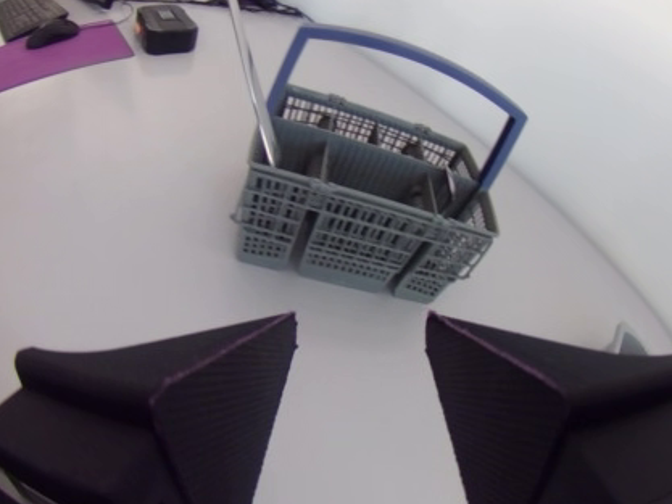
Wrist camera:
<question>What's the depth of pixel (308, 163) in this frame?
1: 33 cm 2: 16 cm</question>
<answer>1</answer>
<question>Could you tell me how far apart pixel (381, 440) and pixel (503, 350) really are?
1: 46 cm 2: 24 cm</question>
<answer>2</answer>
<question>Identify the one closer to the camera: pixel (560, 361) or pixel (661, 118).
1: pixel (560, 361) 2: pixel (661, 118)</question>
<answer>1</answer>
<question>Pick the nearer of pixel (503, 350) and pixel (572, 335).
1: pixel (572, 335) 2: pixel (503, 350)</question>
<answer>2</answer>
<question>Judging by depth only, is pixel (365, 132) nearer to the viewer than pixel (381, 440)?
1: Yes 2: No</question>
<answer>2</answer>
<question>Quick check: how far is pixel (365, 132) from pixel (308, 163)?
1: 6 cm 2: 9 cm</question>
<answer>2</answer>
